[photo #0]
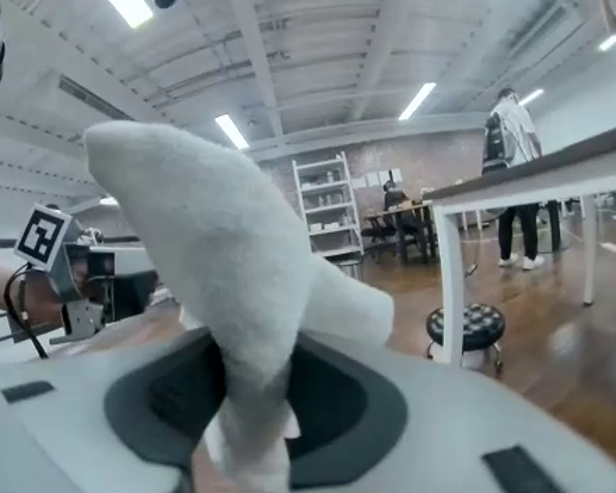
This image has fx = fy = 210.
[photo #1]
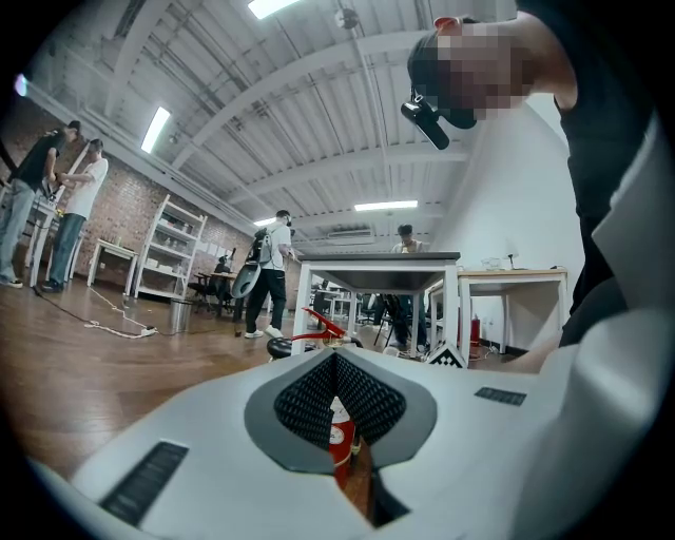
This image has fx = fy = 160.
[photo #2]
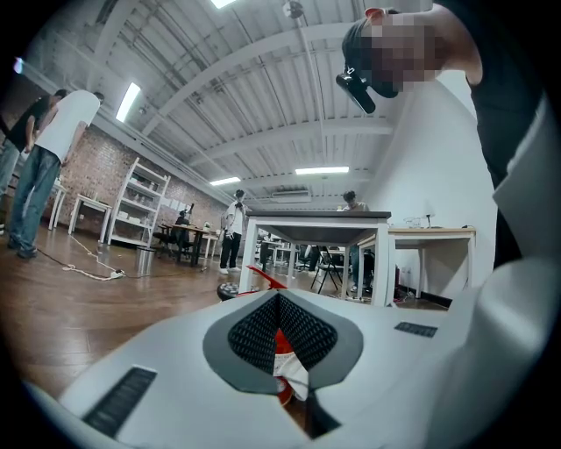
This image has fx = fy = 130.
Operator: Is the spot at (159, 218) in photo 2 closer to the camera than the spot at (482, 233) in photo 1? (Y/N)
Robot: N.
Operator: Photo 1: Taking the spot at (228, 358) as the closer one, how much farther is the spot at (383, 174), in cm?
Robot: Approx. 177 centimetres.
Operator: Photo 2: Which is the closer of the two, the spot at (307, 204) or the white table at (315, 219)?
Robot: The white table at (315, 219).
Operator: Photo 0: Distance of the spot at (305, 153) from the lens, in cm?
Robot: Approx. 426 centimetres.
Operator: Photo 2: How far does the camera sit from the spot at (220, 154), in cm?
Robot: Approx. 283 centimetres.
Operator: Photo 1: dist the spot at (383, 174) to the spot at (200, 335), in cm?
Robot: Approx. 363 centimetres.
